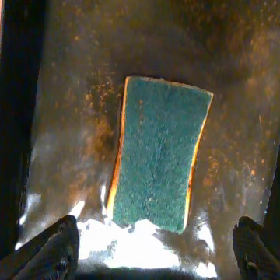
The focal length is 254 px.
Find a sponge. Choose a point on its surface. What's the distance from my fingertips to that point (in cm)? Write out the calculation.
Where the fingertips would meet: pixel (154, 230), depth ~ 9.5 cm
Sponge: pixel (159, 152), depth ~ 14.9 cm
Forward = object depth - fingertip depth = 14.9 - 9.5 = 5.4 cm
Right of the fingertips ~ 0.3 cm
Down from the fingertips ~ -2.7 cm
Straight-line distance = sqrt(forward**2 + right**2 + down**2) = sqrt(5.4**2 + 0.3**2 + (-2.7)**2) = 6.0 cm
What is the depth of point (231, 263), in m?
0.192
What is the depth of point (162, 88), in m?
0.144
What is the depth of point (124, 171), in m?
0.149
